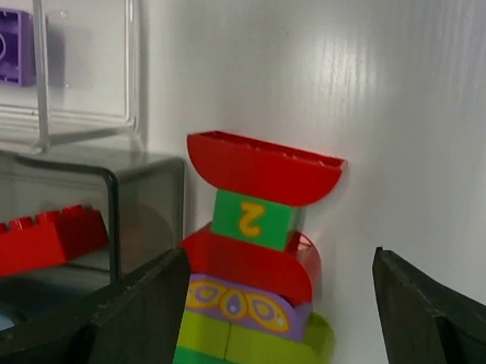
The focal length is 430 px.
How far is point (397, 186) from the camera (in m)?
0.19
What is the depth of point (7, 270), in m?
0.20
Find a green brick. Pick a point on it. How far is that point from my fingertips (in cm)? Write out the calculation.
Where the fingertips would meet: pixel (279, 261), depth ≈ 14.9 cm
Green brick: pixel (249, 219), depth ≈ 17.4 cm
Ahead = object depth − fingertip depth = 17.4 − 14.9 = 2.5 cm
Right of the fingertips ≈ -1.3 cm
Down from the fingertips ≈ -1.4 cm
Distance = √(ahead² + right² + down²) = √(2.5² + (-1.3)² + (-1.4)²) = 3.1 cm
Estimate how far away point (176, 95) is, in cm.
19.9
